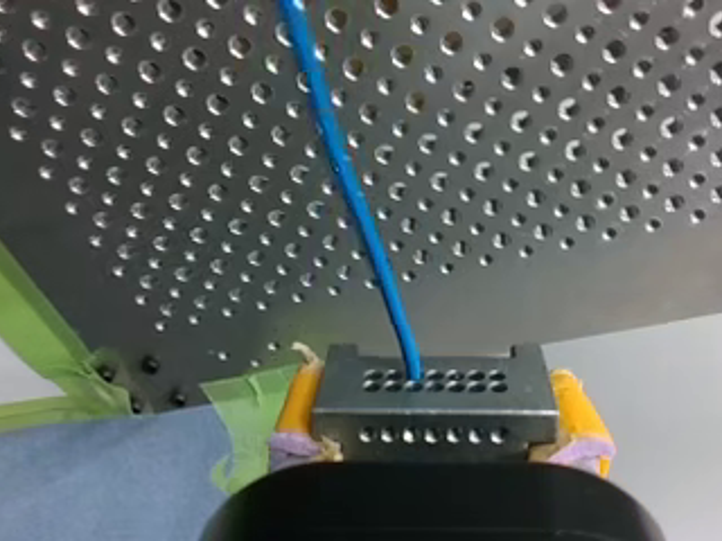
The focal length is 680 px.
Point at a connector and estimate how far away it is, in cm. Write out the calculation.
Pixel: (432, 395)
Edges: (314, 403), (556, 403)
Apparent span = 556 - 314 = 242 px
Physical span ≈ 3.7 cm
Distance = focal length · physical span / apparent span = 680 · 3.7 / 242 = 10.4 cm
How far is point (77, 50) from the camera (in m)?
0.26
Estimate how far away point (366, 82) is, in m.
0.27
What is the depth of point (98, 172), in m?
0.30
